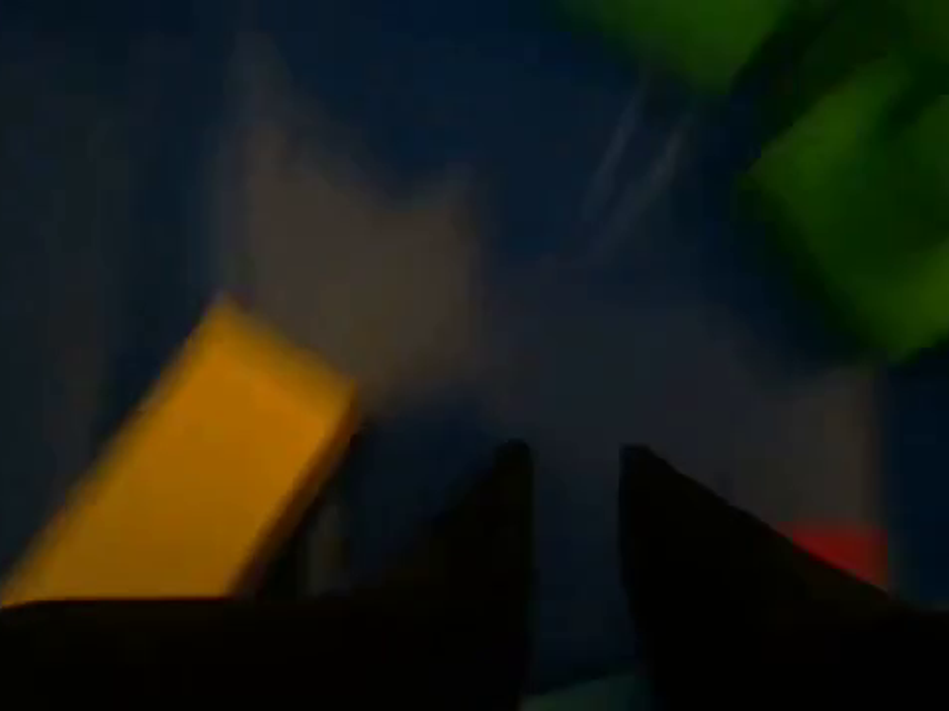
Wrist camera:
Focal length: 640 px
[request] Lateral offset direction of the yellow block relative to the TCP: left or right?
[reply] left
